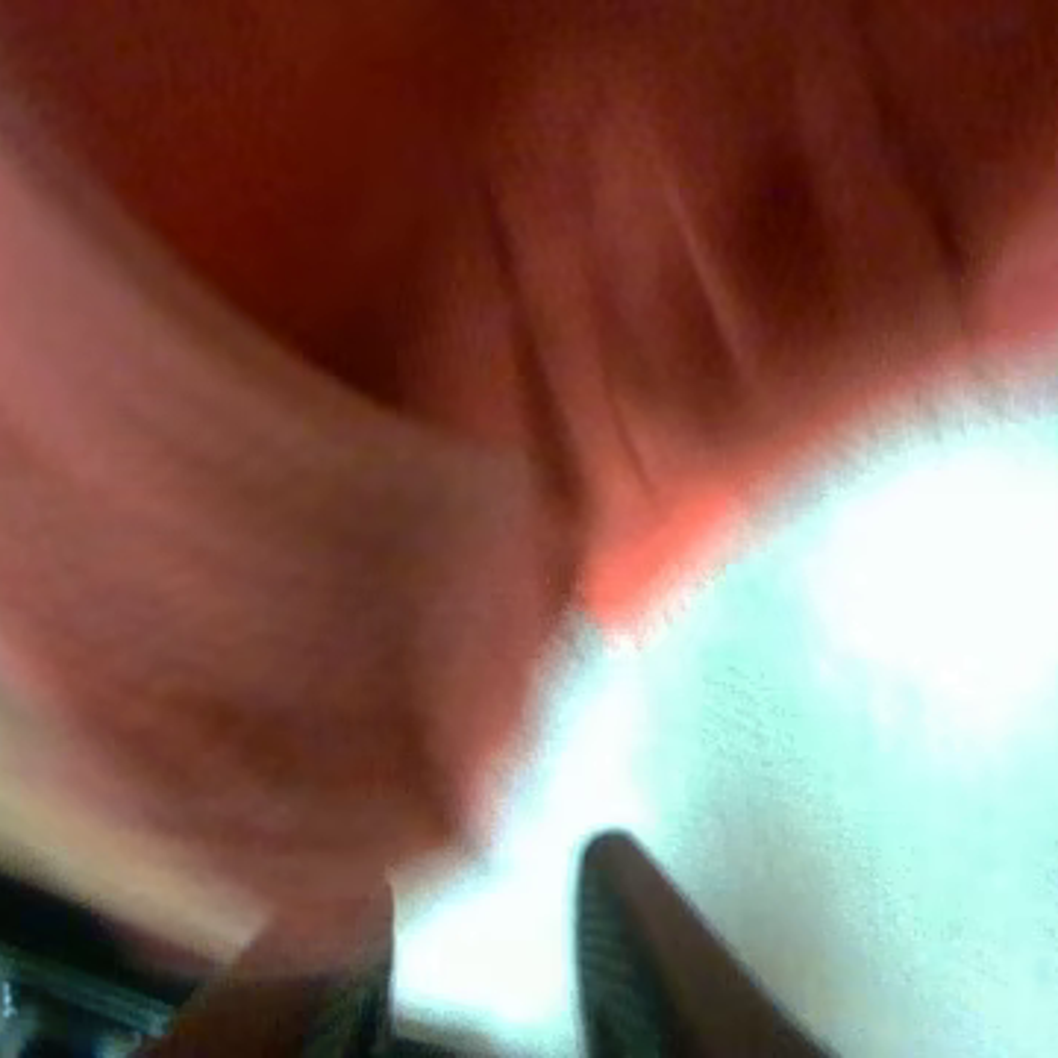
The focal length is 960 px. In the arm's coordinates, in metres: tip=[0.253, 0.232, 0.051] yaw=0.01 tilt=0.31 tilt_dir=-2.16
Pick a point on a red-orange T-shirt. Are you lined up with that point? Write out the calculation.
Red-orange T-shirt: at (430, 383)
Where the gripper would land: (558, 503)
Gap right in the picture ~ -0.019 m
Gap up in the picture ~ 0.018 m
Picture right, in the arm's axes = (cos(yaw), sin(yaw)) = (cos(0.01), sin(0.01)) = (1.000, 0.010)
Picture up, in the arm's axes = (-sin(yaw), cos(yaw)) = (-0.010, 1.000)
Move = gap right * picture right + gap up * picture up = -0.019 * (1.000, 0.010) + 0.018 * (-0.010, 1.000) = (-0.019, 0.018) m
New position = tip + move = (0.253, 0.232) + (-0.019, 0.018) = (0.234, 0.250) m
Length of the move = sqrt((-0.019)**2 + 0.018**2) = 0.026 m
Lined up (within 0.02 m)? 0.026 >= 0.02, so no
